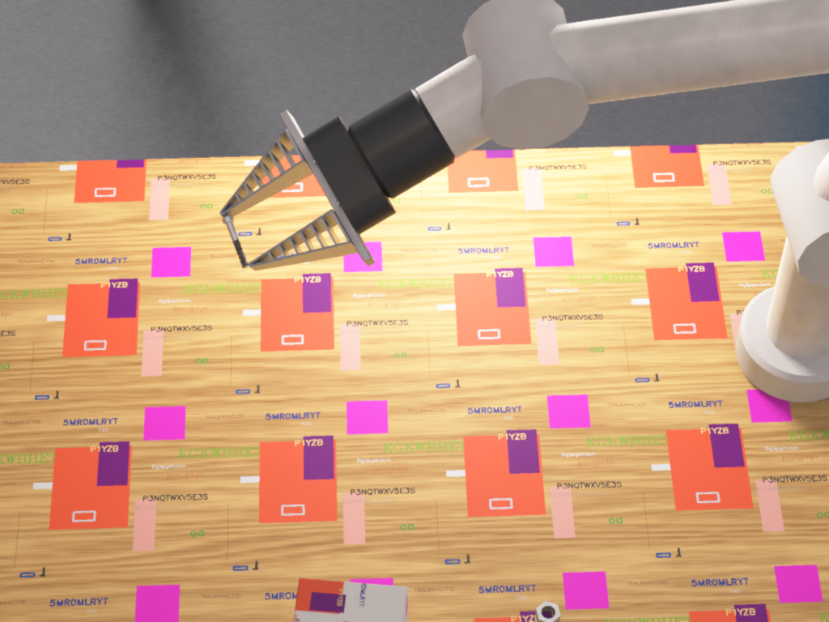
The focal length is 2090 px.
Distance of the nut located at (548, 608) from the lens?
1.52 metres.
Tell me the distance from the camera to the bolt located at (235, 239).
1.43 metres.
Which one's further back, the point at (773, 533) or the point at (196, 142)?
The point at (196, 142).
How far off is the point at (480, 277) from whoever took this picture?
1.70 metres.
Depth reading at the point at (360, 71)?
3.05 metres.
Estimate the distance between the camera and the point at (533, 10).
1.40 metres.
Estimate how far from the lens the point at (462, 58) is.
3.06 metres.
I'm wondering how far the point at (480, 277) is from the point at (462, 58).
1.41 metres.
